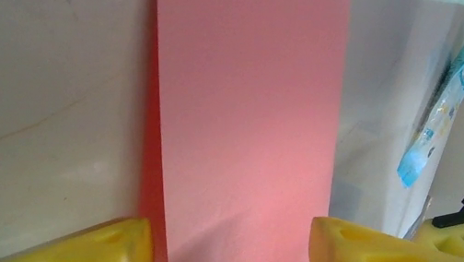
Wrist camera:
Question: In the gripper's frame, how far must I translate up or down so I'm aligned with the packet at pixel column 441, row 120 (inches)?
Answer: down by 4.2 inches

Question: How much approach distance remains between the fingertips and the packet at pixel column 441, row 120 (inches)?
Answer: 10.1 inches

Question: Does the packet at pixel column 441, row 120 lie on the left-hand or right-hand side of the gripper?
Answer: right

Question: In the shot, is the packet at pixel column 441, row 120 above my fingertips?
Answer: yes

